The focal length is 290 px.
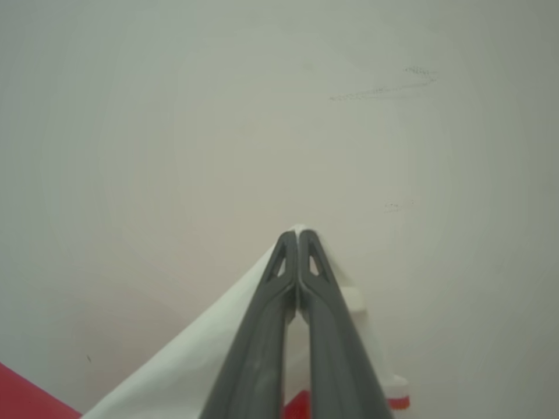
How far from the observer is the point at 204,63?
32.3 centimetres

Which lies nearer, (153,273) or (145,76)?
(145,76)

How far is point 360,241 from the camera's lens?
30.7cm

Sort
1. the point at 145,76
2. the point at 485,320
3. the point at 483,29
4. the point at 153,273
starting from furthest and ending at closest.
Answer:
the point at 153,273 > the point at 145,76 > the point at 485,320 > the point at 483,29

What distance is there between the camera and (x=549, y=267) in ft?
0.82

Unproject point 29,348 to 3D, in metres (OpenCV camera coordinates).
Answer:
(-0.405, 0.225, 0.467)

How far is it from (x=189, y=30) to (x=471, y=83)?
291 mm

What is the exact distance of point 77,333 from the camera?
0.43 meters

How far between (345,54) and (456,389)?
1.244ft

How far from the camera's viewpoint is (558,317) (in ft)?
0.81

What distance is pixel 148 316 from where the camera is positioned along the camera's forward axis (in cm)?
38.4

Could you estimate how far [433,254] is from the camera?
285 millimetres

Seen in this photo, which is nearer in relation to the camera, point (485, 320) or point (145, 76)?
point (485, 320)

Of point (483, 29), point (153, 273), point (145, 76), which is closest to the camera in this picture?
point (483, 29)

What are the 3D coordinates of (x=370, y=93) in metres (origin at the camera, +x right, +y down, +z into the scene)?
(0.090, -0.116, 0.284)

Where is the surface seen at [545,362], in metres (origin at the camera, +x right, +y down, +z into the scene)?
(0.284, 0.164, 0.255)

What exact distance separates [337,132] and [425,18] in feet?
0.42

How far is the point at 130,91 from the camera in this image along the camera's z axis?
354 mm

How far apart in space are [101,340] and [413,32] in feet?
1.78

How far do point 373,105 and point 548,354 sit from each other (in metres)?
0.32

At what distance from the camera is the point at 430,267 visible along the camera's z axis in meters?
0.29

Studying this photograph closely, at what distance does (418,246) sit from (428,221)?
1.13 inches
